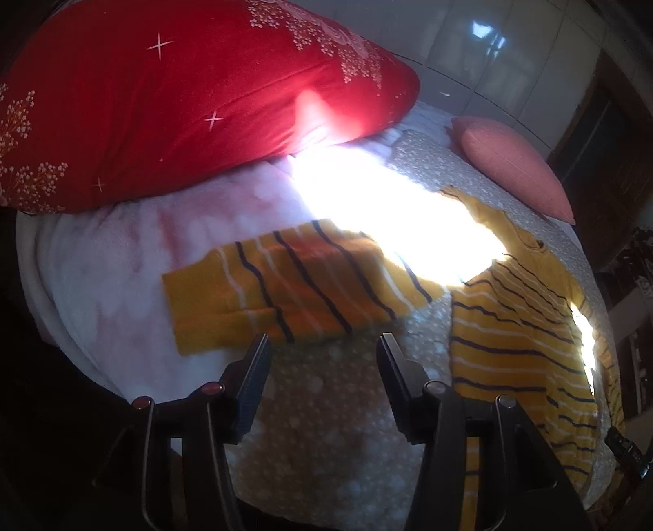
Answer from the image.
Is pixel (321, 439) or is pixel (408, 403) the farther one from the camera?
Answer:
pixel (321, 439)
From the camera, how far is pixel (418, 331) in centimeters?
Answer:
20.5
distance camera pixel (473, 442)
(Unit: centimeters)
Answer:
13.8
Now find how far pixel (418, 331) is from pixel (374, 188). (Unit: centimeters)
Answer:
20.5
